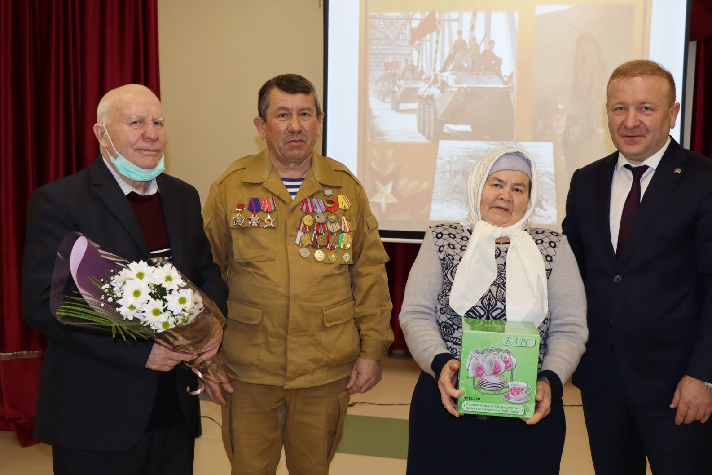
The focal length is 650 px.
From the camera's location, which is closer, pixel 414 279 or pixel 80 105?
pixel 414 279

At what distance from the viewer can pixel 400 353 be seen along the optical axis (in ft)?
16.7

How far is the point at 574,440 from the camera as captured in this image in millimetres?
3614

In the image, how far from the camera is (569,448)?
3.51 metres

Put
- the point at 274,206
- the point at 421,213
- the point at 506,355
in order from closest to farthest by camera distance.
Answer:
the point at 506,355 < the point at 274,206 < the point at 421,213

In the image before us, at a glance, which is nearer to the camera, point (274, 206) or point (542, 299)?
point (542, 299)

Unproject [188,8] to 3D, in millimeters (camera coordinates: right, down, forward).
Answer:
(-1283, -1756, 4911)

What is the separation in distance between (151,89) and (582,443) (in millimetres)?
3035

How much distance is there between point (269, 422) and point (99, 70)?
2310 millimetres

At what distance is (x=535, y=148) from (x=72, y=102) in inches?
108

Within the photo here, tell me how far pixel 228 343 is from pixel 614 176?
142 cm

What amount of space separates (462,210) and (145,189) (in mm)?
2614

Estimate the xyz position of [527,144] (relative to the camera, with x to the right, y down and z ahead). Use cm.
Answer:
(108, -59, 410)

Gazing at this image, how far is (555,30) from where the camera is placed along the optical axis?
13.0 ft

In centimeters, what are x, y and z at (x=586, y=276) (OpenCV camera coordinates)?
(75, 13, 214)

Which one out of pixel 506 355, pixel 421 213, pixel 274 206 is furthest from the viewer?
pixel 421 213

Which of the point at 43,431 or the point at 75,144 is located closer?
the point at 43,431

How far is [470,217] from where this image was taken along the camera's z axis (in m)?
1.89

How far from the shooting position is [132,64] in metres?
3.58

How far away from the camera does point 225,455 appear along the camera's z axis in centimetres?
339

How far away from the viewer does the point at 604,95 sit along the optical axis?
3950 millimetres

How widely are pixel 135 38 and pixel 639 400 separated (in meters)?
3.07

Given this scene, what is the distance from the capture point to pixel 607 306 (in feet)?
6.71
